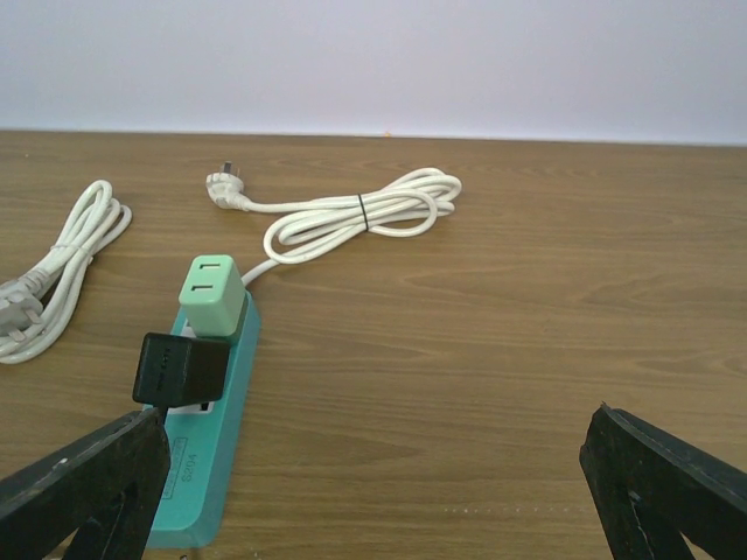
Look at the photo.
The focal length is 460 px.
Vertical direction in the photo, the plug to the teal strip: down.
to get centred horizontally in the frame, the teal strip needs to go right.
